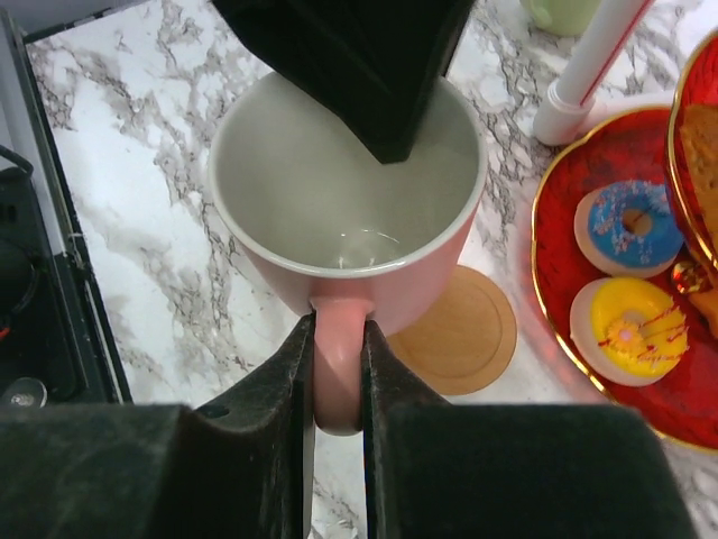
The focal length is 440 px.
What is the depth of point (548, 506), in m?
0.03
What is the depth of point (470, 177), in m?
0.13
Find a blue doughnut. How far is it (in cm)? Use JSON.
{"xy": [632, 249], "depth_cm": 28.1}
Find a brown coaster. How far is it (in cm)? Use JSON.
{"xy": [460, 345], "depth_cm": 29.4}
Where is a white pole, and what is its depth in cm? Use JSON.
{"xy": [567, 106], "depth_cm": 30.2}
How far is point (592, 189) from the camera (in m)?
0.33
